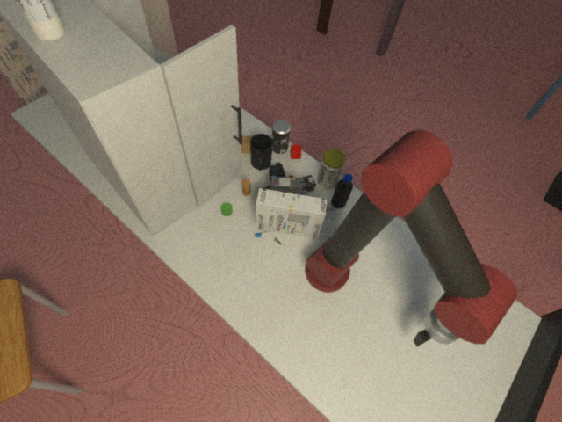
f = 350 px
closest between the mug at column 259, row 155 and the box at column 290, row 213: box
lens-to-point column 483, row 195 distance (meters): 2.31
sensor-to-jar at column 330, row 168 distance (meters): 1.20
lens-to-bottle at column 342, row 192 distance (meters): 1.17
